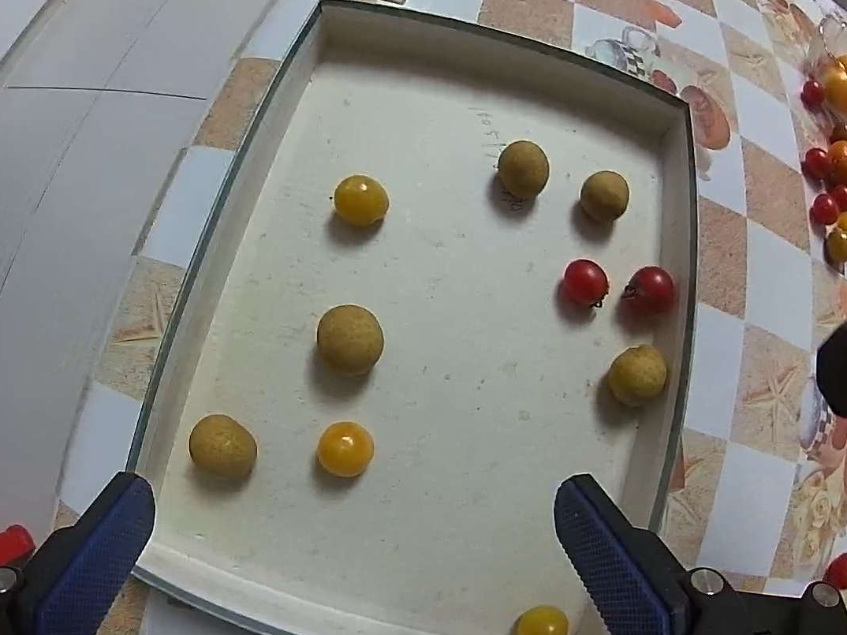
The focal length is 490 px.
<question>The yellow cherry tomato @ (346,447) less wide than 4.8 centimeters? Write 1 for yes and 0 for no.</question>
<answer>1</answer>
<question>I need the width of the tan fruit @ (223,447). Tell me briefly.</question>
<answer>Just about 2.7 centimeters.</answer>
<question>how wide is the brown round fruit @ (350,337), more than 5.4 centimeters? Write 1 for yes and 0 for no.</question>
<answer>0</answer>
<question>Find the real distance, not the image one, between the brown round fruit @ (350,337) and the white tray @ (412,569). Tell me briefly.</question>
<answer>Approximately 10.2 centimeters.</answer>
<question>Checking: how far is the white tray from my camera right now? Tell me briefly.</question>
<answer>Depth: 18.9 centimeters.</answer>
